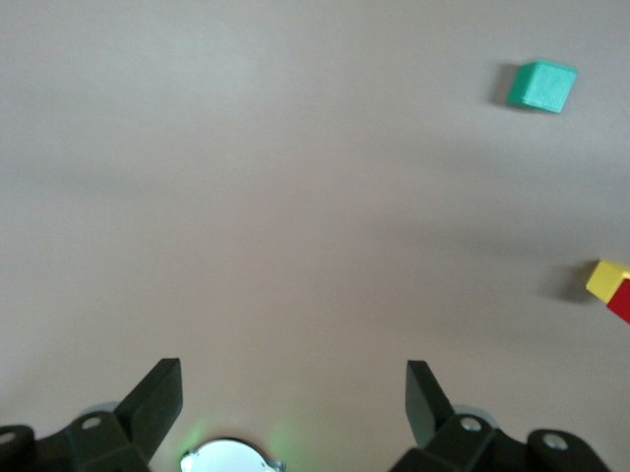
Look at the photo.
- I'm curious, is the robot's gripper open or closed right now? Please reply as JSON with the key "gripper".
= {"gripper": "open"}
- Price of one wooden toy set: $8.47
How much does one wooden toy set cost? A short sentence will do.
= One wooden toy set costs $8.47.
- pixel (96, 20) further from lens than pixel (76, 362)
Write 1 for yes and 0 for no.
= 0
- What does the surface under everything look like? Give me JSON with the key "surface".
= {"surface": "plain, smooth, light grey"}
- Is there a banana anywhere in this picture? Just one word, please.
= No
